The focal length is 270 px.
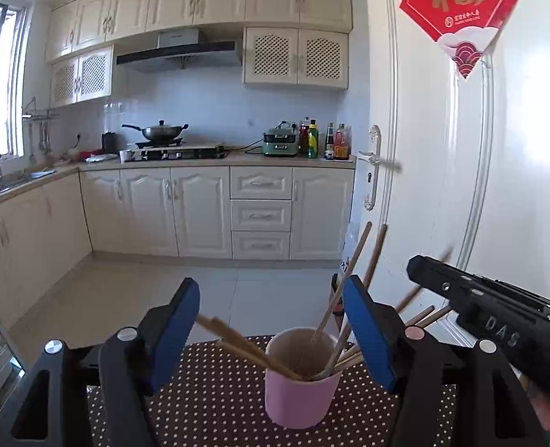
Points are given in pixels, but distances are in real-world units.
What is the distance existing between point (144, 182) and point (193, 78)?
0.89 m

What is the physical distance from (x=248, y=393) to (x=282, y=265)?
1.57 meters

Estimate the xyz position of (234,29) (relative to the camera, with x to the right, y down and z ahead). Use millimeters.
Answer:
(-276, -1325, 1504)

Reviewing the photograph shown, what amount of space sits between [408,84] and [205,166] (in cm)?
132.4

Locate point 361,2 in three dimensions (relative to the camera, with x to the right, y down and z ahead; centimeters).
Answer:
(56.1, -138.9, 123.3)

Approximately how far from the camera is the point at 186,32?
4.697 feet

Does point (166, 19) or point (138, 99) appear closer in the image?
point (166, 19)

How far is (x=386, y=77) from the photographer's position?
0.59 meters

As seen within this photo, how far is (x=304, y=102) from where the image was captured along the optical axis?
74.75 inches

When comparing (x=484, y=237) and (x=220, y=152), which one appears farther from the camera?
(x=220, y=152)

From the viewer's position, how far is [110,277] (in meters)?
1.59

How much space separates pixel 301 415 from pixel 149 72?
2290 millimetres

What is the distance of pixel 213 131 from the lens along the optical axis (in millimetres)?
1972

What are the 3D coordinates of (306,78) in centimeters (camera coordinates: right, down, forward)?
(21.9, -97.8, 164.4)

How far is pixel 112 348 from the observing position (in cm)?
6.5

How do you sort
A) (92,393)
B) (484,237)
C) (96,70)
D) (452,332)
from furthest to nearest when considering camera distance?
(96,70) → (452,332) → (484,237) → (92,393)

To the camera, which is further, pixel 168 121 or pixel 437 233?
pixel 168 121

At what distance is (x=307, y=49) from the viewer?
1.56m

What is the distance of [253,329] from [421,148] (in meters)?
1.12

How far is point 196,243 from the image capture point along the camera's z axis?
1.80 meters

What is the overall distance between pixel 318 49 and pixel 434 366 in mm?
1950

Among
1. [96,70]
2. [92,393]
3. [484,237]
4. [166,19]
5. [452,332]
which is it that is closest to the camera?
[92,393]

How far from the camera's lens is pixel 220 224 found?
1751 mm
